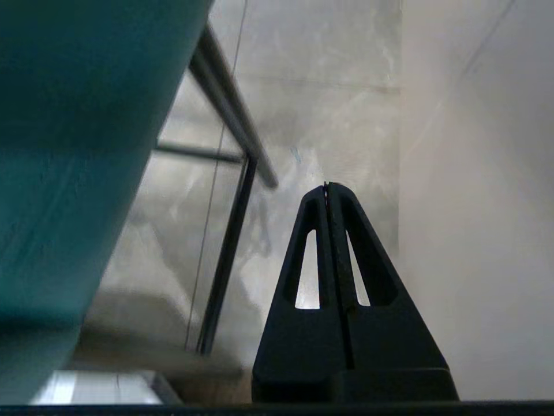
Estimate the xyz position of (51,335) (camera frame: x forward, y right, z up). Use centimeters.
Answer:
(14.8, -8.8, -5.0)

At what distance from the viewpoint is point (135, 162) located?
171 millimetres

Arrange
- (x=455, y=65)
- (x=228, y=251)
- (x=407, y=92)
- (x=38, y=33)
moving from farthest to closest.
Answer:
(x=407, y=92), (x=228, y=251), (x=455, y=65), (x=38, y=33)

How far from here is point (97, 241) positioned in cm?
15.9

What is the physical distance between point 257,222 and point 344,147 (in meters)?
0.253

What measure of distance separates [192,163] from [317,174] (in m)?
0.270

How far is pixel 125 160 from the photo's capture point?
16.4 centimetres

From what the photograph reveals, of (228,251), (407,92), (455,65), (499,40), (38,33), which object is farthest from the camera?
(407,92)

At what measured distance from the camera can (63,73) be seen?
0.449 feet

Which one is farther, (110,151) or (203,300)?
(203,300)

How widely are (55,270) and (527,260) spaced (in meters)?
0.286

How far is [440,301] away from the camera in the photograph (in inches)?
16.37

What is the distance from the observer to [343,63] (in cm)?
87.8

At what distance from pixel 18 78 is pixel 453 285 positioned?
15.56 inches

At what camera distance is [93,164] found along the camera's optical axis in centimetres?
14.8

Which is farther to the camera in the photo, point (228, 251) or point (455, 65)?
point (228, 251)

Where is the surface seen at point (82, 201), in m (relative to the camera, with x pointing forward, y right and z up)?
(0.147, -0.075, 0.003)

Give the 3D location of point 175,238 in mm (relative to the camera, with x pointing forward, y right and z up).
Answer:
(759, -205, -61)

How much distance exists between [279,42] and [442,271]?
27.99 inches

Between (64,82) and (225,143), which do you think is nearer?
(64,82)

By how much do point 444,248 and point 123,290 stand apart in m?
0.591

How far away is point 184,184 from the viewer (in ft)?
2.613

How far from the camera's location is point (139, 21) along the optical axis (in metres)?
0.157
